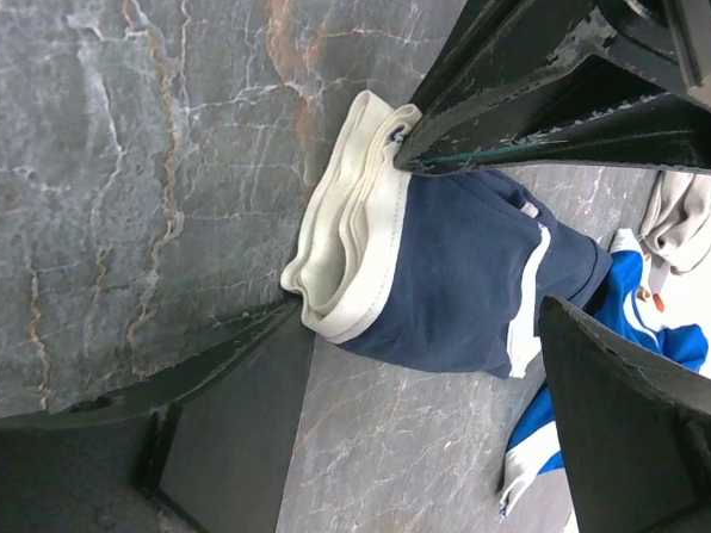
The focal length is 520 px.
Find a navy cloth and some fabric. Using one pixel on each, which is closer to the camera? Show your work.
Navy cloth: at (437, 330), depth ≈ 18.7 cm
Fabric: at (535, 444), depth ≈ 35.1 cm
Comparison: 18.7 < 35.1
Answer: navy cloth
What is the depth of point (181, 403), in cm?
7.4
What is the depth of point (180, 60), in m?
0.10
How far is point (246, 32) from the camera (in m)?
0.11
